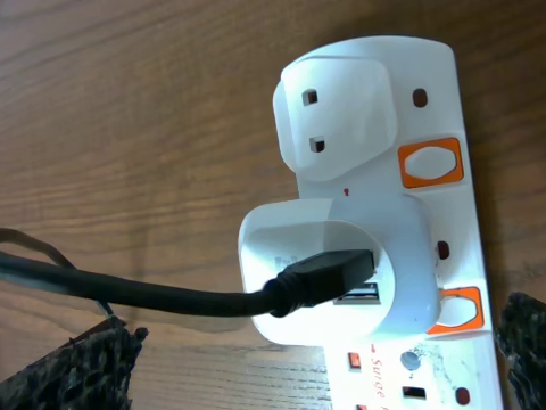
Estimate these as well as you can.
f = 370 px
**Question:** Please report how much more distance separates the camera from the spot at pixel <91, 133> than from the spot at pixel <304, 273>. Give it in inches.
**Answer:** 6.6 inches.

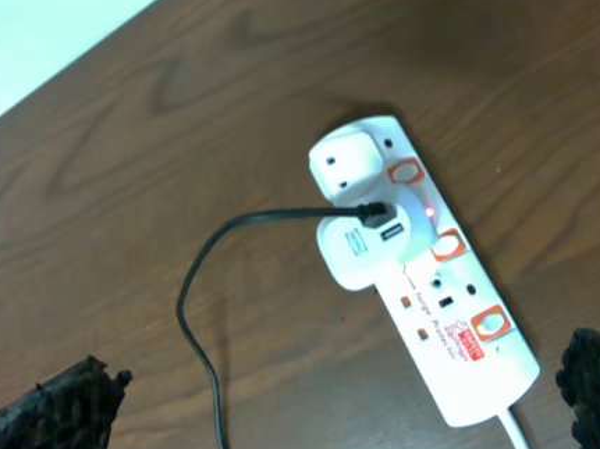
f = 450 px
**Question:** Please report how much more distance separates the camera from the spot at pixel <27, 243> than from the spot at pixel <510, 168>. Give it in inches.
**Answer:** 5.6 inches.

